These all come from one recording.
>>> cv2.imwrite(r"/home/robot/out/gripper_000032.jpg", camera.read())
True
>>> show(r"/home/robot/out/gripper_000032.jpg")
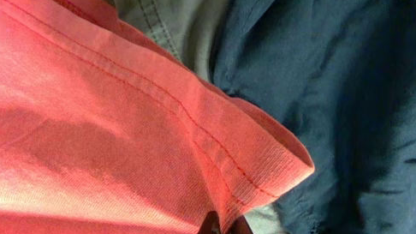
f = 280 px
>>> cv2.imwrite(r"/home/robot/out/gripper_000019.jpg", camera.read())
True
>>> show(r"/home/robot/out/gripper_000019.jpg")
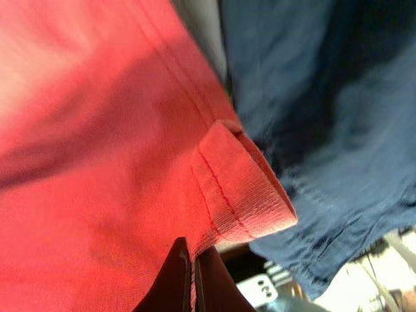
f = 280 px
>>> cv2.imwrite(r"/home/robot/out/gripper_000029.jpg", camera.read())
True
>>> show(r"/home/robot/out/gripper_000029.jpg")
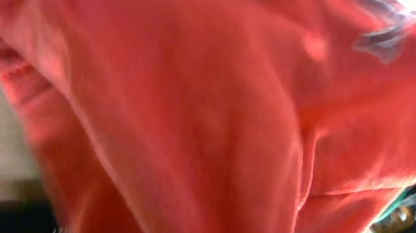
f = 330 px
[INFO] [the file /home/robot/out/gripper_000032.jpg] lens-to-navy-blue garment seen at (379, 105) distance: 16.0 cm
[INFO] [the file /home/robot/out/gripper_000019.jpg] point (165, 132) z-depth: 15.5 cm
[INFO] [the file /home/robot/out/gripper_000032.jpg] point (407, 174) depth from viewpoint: 15.4 cm
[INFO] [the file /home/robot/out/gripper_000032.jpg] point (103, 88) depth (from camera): 14.8 cm
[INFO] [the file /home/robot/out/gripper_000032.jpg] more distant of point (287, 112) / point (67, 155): Point (287, 112)
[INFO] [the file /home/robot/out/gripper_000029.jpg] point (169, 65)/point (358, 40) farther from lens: Point (358, 40)
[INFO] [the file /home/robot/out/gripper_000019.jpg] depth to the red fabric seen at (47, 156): 14.3 cm
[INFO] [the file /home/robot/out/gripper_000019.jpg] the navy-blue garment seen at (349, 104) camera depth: 14.1 cm
